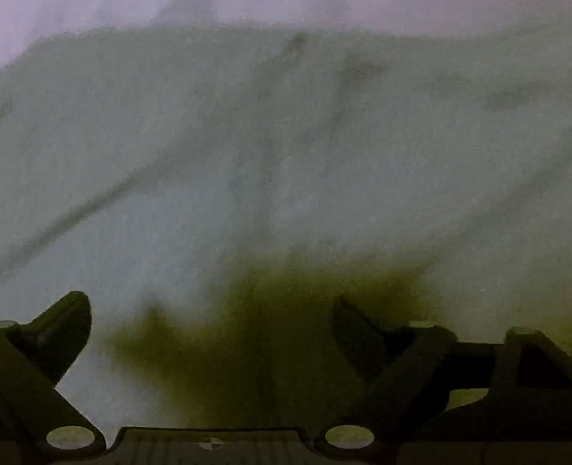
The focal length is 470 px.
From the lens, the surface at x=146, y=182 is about 22.5 centimeters away.
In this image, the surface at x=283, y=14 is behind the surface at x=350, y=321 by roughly 16.8 centimeters.
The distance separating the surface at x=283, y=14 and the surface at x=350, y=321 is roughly 24.1 centimeters.
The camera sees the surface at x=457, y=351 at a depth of 9.7 centimeters.
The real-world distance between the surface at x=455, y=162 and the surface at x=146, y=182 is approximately 15.6 centimeters.
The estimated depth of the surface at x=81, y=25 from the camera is 29.2 centimeters.
